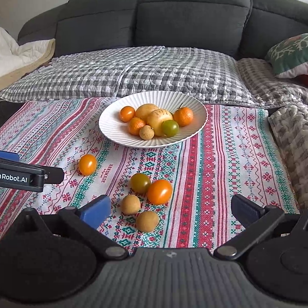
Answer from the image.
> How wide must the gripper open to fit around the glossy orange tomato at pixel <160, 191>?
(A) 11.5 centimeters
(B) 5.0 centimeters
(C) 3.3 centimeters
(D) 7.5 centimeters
(C)
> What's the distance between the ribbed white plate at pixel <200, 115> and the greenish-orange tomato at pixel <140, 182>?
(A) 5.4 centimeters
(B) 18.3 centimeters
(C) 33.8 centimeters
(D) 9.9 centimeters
(B)
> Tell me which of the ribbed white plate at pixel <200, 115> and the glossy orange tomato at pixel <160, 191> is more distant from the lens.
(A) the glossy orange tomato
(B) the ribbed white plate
(B)
